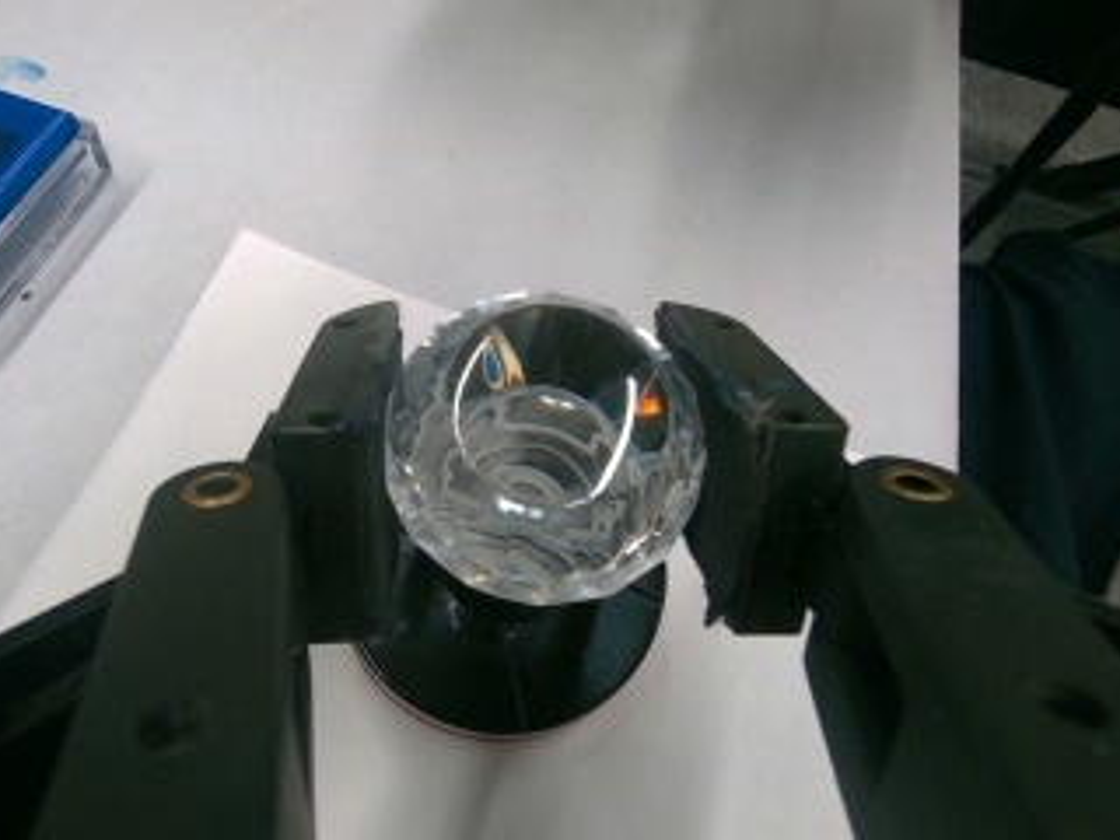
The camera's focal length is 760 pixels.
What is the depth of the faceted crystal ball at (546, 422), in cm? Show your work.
Actual span ~ 3.6 cm
Edge pixels: (546, 295), (546, 603)
Span in pixels = 603 - 295 = 308 px
Depth = focal length * actual span / span in pixels = 760 * 3.6 / 308 = 8.9 cm
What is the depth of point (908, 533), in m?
0.07
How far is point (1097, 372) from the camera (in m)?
0.26
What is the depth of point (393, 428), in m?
0.09
